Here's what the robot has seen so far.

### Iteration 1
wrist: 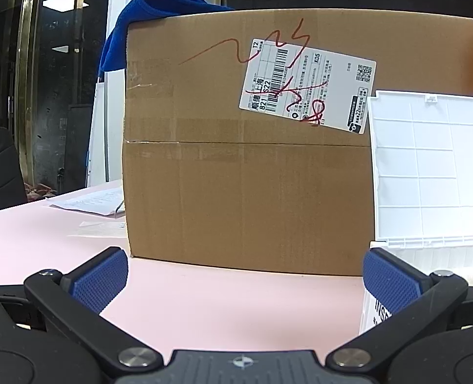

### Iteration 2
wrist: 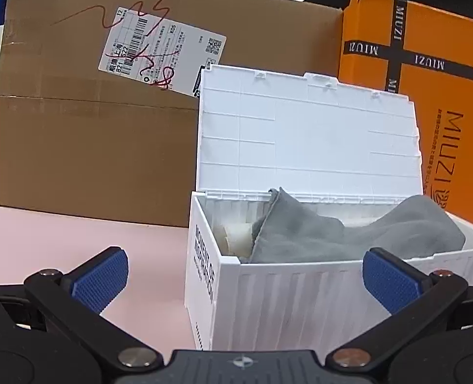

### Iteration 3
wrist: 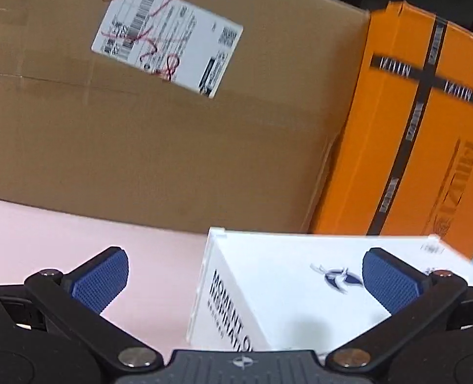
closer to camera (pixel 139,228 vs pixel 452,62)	Pixel 452,62
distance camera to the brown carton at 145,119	343 mm
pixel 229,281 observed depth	189 mm
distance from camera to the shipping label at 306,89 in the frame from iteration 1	349 mm
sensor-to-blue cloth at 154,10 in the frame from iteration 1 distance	362 mm
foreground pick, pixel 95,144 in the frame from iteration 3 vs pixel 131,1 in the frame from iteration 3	Pixel 131,1 in the frame from iteration 3
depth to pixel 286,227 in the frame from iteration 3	423 mm
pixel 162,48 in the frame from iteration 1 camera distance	378 mm
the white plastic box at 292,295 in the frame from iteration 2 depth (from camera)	171 mm
